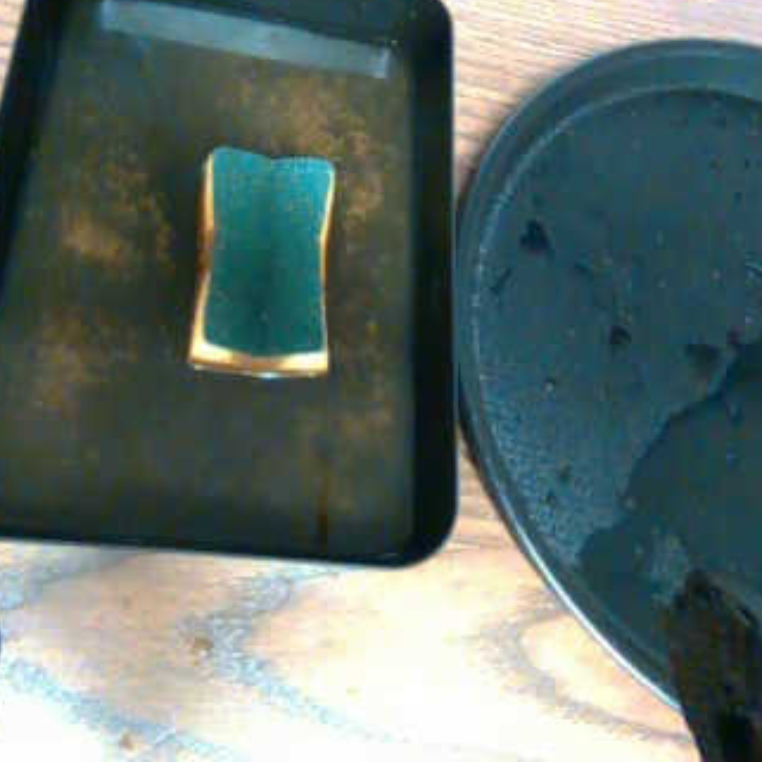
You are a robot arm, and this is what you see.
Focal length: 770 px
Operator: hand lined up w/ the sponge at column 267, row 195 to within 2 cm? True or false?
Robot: False
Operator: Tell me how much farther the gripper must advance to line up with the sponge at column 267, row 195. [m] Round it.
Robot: Roughly 0.24 m ahead of the tips.
